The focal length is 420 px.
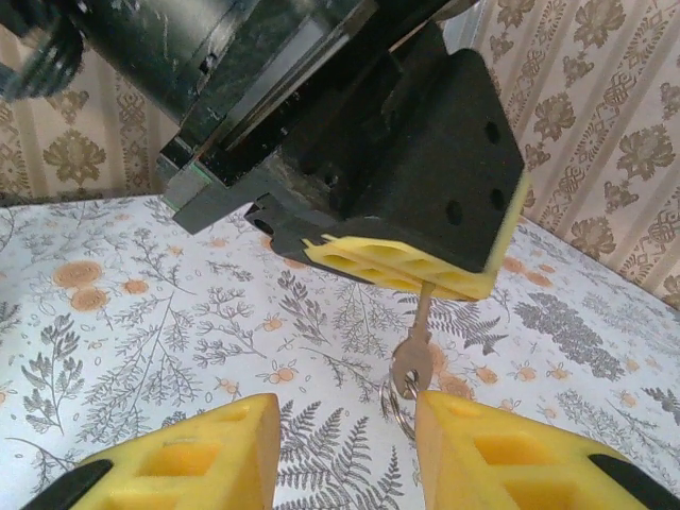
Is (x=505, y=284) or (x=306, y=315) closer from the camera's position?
(x=306, y=315)

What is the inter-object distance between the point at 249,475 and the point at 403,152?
0.068 meters

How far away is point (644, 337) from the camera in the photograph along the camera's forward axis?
0.468 metres

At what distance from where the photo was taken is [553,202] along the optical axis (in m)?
0.659

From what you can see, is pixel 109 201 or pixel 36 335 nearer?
pixel 36 335

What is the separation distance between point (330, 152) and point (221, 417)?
5.6 cm

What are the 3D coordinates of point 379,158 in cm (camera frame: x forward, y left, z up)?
(9.1, -0.8, 2.1)

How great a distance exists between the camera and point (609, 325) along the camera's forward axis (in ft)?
1.558

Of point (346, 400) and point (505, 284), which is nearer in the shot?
point (346, 400)

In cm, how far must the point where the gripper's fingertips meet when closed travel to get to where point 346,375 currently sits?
25.9

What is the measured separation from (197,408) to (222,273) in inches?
6.24

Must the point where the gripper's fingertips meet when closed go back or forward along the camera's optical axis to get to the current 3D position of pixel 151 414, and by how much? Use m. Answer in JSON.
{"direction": "forward", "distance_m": 0.189}

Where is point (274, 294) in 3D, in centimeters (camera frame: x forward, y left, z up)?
(41.0, 6.8, -4.0)

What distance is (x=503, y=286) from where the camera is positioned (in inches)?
19.74

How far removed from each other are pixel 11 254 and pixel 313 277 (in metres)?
0.290

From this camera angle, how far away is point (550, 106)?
2.093 ft

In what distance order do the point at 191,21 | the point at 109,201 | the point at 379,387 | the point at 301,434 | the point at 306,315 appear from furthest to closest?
the point at 109,201 > the point at 306,315 > the point at 379,387 > the point at 301,434 > the point at 191,21

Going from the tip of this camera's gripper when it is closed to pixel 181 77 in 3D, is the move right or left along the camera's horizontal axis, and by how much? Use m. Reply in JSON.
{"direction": "left", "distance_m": 0.032}

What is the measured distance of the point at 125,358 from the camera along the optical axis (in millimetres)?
317

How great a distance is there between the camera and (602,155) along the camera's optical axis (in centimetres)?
58.8

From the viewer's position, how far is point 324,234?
0.312ft

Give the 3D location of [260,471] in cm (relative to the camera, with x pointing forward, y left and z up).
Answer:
(7.5, 1.5, -3.9)

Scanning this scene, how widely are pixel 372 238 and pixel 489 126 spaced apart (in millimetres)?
46

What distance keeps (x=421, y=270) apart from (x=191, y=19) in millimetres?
73

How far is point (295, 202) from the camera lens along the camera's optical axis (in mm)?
81

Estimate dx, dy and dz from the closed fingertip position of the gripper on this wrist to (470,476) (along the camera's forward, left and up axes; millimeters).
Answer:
(-34, -17, 4)

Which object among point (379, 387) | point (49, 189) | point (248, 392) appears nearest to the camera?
point (248, 392)
